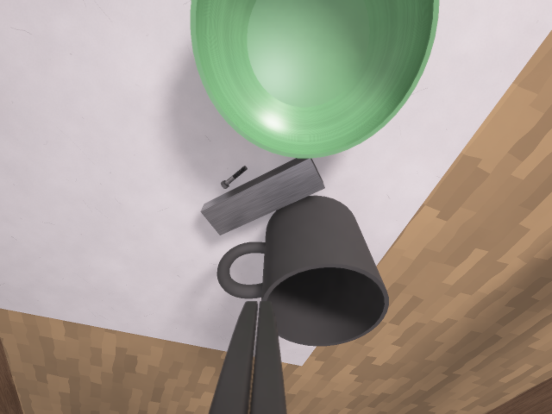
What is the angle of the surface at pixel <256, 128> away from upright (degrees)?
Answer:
36
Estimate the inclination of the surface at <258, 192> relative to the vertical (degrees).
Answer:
90
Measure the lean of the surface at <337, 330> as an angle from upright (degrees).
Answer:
0
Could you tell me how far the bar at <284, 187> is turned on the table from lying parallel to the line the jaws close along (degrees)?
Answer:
27
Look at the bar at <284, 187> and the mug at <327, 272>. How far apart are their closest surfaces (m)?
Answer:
0.004
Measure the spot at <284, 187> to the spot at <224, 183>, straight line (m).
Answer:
0.050
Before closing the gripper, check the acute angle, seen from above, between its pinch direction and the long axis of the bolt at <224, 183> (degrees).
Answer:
39
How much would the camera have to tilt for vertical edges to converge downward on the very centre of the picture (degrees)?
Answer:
32
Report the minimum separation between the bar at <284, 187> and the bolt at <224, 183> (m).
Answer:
0.004
